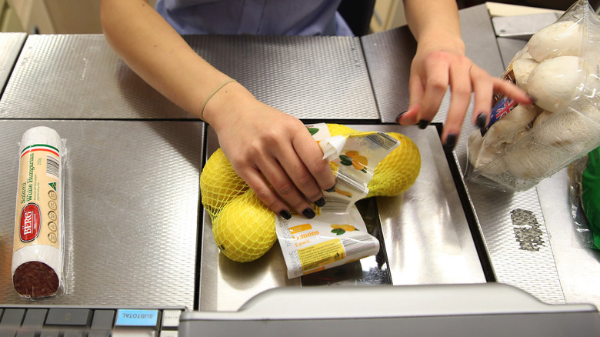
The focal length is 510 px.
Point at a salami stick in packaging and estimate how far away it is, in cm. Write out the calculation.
Pixel: (39, 215)
Endpoints: (36, 297), (41, 126)
Apparent span = sqrt((41 - 36)^2 + (297 - 126)^2) = 171 px
Actual span: about 16.7 cm
Distance from the camera = focal length * actual span / apparent span = 510 * 16.7 / 171 = 49.8 cm
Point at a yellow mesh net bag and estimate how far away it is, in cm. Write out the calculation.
Pixel: (258, 221)
Endpoints: (211, 218), (420, 159)
Apparent span = sqrt((420 - 211)^2 + (218 - 159)^2) = 217 px
Actual span: about 21.7 cm
Distance from the camera = focal length * actual span / apparent span = 510 * 21.7 / 217 = 51.0 cm
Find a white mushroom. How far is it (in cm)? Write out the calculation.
Pixel: (555, 82)
Endpoints: (535, 103), (579, 58)
Apparent span = sqrt((579 - 535)^2 + (103 - 58)^2) = 63 px
Actual span: about 5.5 cm
Distance from the camera = focal length * actual span / apparent span = 510 * 5.5 / 63 = 44.5 cm
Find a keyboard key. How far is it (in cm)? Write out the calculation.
Pixel: (68, 317)
Endpoints: (46, 318), (91, 316)
Apparent span = sqrt((91 - 46)^2 + (318 - 316)^2) = 45 px
Actual span: about 3.9 cm
Distance from the camera = focal length * actual span / apparent span = 510 * 3.9 / 45 = 44.2 cm
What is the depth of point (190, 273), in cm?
50.9
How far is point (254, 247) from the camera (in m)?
0.482
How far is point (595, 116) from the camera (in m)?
0.451
